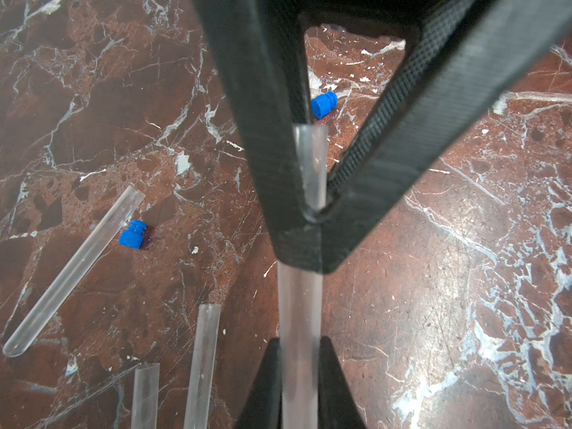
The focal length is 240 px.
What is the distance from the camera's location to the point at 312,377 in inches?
3.20

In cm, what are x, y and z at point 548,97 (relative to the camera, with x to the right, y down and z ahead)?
(21.6, -9.0, 18.3)

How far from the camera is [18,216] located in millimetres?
243

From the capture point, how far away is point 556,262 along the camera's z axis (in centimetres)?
15.5

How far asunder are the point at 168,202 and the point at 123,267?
0.201ft

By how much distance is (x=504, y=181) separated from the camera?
6.85 inches

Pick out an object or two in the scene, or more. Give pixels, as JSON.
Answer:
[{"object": "clear test tube", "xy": [299, 304]}]

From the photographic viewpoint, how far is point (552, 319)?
0.148 metres

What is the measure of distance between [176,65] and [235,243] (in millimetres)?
194

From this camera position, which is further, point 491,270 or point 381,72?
point 381,72

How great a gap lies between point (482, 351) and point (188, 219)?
0.235 m

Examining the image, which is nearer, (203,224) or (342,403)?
(342,403)

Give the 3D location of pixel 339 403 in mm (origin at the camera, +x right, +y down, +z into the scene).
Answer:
(14, 47, 63)

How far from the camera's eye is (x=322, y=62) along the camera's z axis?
23.0cm

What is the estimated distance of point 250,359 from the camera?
0.175m

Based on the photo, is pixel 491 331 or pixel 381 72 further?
pixel 381 72

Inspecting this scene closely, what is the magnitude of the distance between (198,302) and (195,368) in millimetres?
42

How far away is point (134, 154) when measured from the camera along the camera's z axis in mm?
239
